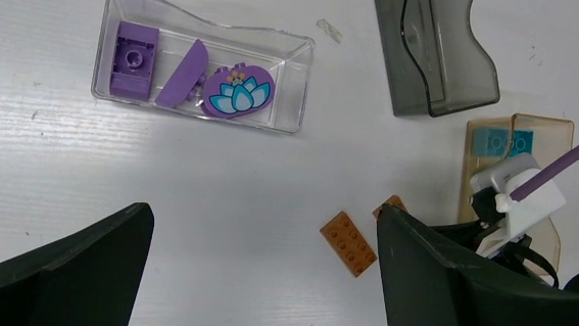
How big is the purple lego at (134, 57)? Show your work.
Physical size ≈ 6.2 cm
Opposite edges: (128, 98), (139, 25)
Apparent size = √((139 - 128)² + (98 - 25)²) = 74 px
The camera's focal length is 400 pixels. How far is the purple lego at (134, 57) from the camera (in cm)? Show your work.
Distance = focal length × physical size / apparent size = 400 × 6.2 / 74 = 33.5 cm
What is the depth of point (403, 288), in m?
0.108
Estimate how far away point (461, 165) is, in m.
0.447
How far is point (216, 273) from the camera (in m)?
0.378
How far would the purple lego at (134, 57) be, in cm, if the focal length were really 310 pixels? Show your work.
Distance = focal length × physical size / apparent size = 310 × 6.2 / 74 = 26.0 cm
